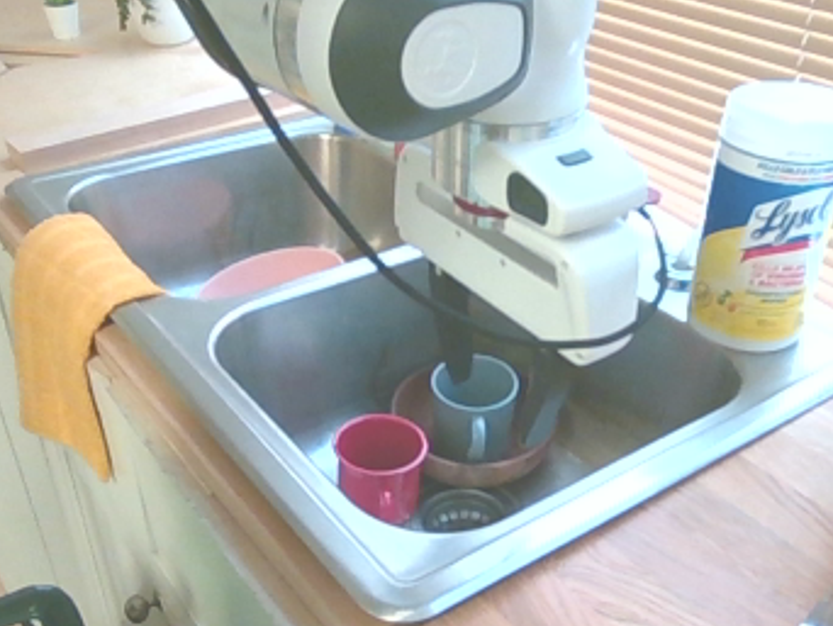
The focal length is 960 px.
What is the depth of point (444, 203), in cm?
60.6
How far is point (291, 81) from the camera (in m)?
0.460
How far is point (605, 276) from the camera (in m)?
0.510
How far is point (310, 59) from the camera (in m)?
0.433
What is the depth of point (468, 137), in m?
0.514
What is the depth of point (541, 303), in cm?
54.9
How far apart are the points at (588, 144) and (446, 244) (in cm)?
12.6
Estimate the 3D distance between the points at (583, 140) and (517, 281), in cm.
8.8
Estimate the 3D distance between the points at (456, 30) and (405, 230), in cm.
23.7
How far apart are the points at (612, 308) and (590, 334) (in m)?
0.019
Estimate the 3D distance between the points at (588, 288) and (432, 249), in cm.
15.4
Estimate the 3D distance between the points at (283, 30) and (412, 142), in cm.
7.8
